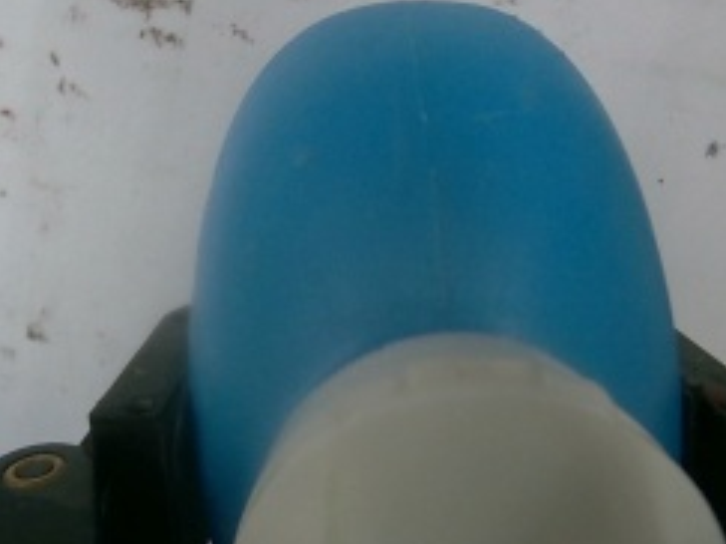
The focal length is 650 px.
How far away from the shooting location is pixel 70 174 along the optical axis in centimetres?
22.7

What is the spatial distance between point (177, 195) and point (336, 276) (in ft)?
0.556

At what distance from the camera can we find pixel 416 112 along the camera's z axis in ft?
0.259

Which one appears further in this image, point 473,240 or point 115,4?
point 115,4

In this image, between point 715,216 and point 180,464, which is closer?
point 180,464

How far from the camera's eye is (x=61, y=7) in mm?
217

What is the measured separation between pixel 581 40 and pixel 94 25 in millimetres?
162

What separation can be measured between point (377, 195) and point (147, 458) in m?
0.040

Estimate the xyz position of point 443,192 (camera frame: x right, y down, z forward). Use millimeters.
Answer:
(9, -9, 74)

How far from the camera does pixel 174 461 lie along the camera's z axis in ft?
0.246

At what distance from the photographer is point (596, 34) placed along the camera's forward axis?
8.63 inches

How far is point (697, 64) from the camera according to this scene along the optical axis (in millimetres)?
221

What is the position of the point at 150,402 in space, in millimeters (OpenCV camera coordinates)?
(-25, 15, 75)

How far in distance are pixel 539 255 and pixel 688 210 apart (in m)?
0.183

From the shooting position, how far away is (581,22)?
218 mm

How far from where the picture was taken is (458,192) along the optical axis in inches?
2.93

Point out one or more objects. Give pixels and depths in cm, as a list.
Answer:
- white cap [479, 527]: 5.1 cm
